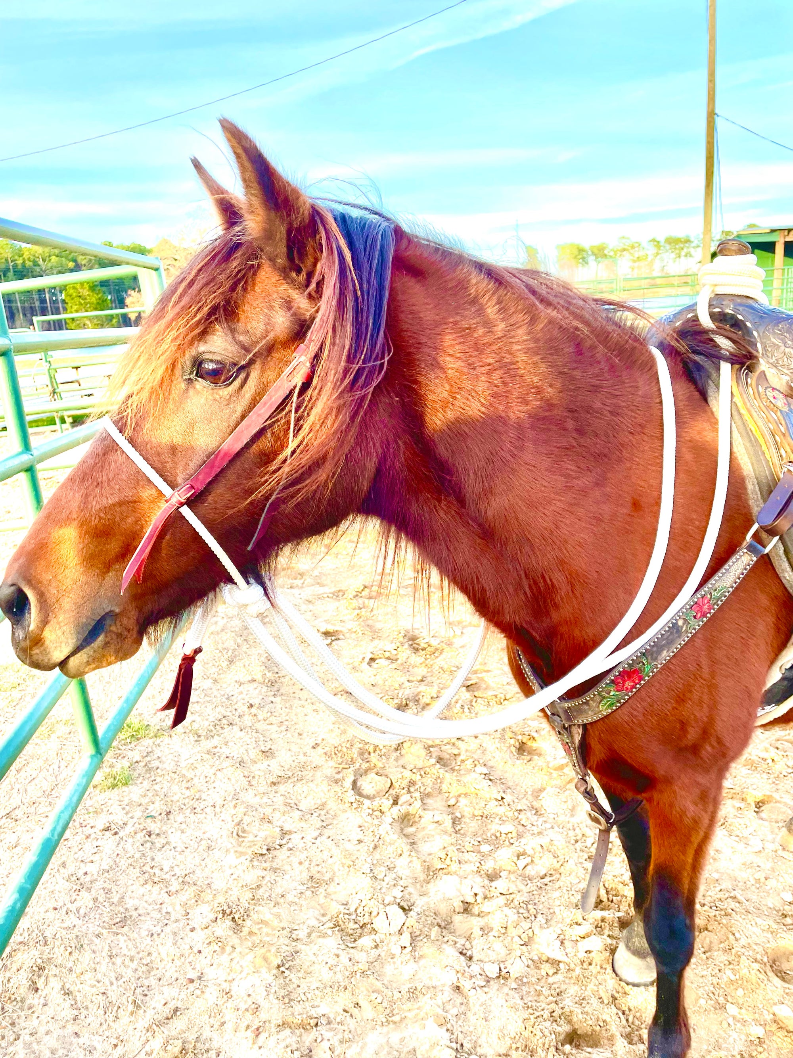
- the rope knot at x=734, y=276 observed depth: 112 centimeters
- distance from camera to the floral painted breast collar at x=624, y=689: 99 centimeters
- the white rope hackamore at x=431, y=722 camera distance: 113 centimeters
